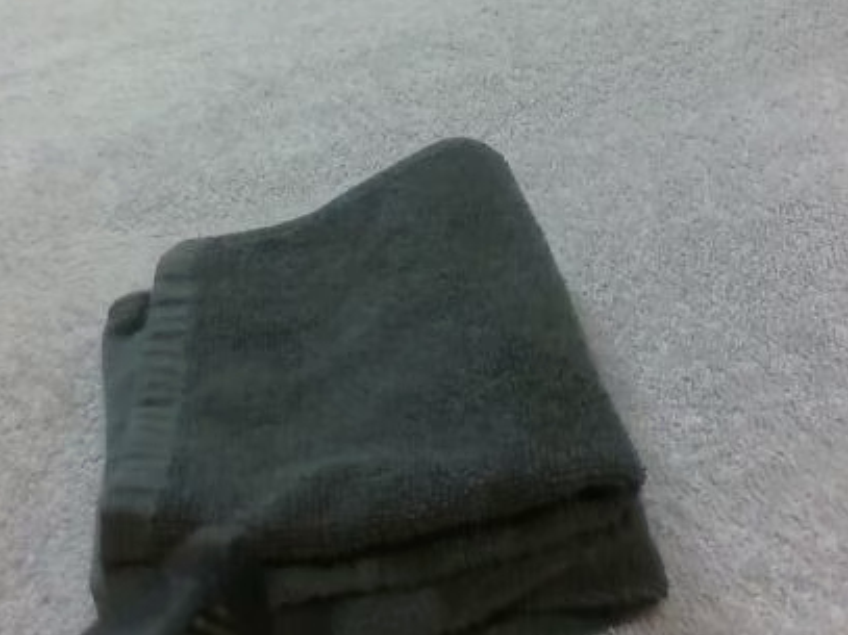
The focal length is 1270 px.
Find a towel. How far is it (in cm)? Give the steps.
Position in the image: (357, 382)
Edges: (98, 549), (588, 359)
Apparent size = sqrt((588 - 98)^2 + (549 - 359)^2) = 526 px
Physical size: about 13.8 cm
Depth = focal length * physical size / apparent size = 1270 * 13.8 / 526 = 33.3 cm
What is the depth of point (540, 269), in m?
0.38
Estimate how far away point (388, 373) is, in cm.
36.2
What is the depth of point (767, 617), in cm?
33.1
